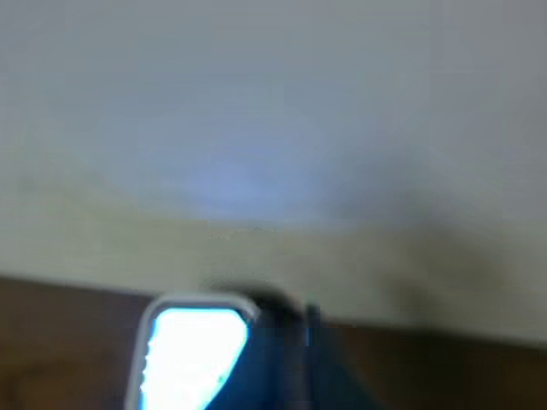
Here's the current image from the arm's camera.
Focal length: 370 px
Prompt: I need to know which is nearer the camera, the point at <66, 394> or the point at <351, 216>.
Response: Pretty sure it's the point at <351, 216>.

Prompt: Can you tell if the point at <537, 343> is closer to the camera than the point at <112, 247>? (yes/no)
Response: yes

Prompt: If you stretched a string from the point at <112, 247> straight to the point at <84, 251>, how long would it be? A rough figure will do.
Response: Somewhere around 0.04 metres.

